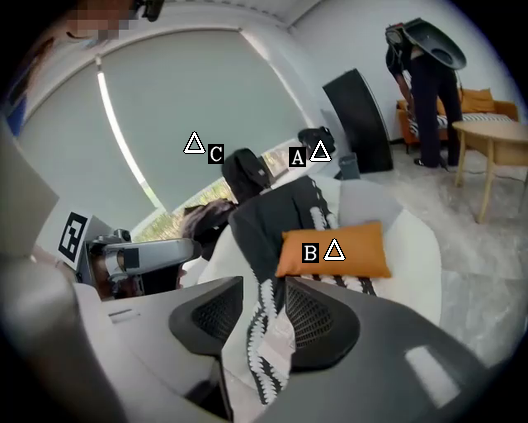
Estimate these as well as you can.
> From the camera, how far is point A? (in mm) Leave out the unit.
1129
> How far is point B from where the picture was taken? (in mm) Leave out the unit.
339
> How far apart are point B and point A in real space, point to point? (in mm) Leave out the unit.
1151
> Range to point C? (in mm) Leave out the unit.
729
